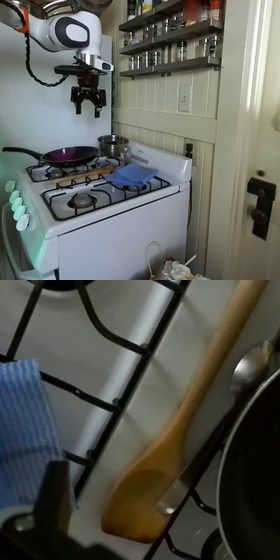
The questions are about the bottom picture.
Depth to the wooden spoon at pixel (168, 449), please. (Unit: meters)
Maybe 0.448 m.
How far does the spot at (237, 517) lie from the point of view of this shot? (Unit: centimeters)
The camera is 44.0 cm from the spot at (237, 517).
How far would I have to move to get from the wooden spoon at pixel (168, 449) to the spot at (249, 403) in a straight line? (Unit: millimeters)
Roughly 102 mm.
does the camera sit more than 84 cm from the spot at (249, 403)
No
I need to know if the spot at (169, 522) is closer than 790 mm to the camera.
Yes
